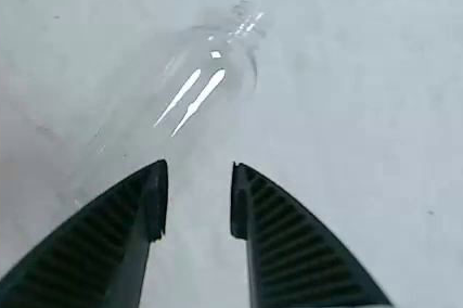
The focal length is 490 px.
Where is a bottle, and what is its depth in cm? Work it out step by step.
Pixel: (181, 93)
Opposite edges: (69, 206), (258, 13)
Size in the image = √((258 - 69)² + (206 - 13)²) = 270 px
Real size ≈ 13.2 cm
Depth = focal length · real size / size in the image = 490 · 13.2 / 270 = 24.0 cm
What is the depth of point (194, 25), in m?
0.244
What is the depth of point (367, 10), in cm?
23.9
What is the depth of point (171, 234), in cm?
22.7
